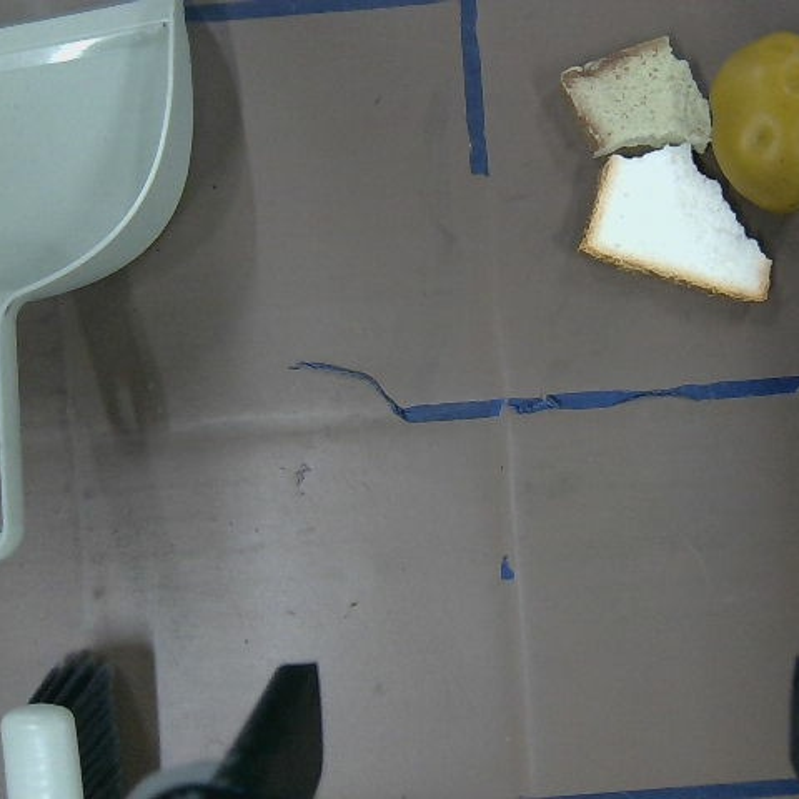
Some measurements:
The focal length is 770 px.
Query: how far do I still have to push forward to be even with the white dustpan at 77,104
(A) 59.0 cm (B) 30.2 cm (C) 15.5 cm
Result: B
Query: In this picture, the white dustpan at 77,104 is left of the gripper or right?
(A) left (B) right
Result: A
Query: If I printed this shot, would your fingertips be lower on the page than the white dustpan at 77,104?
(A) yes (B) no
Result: A
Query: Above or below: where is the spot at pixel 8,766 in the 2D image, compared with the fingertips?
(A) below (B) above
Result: A
